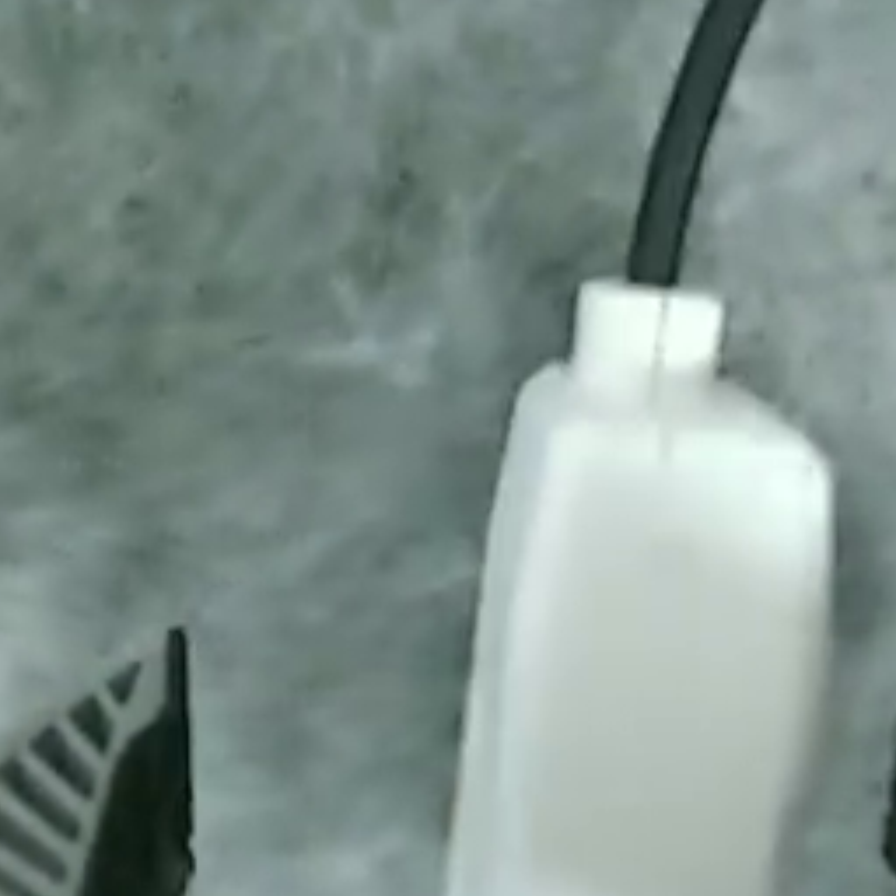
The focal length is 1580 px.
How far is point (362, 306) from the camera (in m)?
0.108
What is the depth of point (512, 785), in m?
0.107
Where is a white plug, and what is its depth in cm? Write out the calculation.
Pixel: (656, 582)
Opposite edges: (473, 682), (818, 721)
Size in pixels = √((818 − 473)² + (721 − 682)²) = 347 px
Real size ≈ 2.3 cm
Distance from the camera = focal length × real size ÷ size in pixels = 1580 × 2.3 ÷ 347 = 10.5 cm
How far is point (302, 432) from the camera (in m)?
0.113
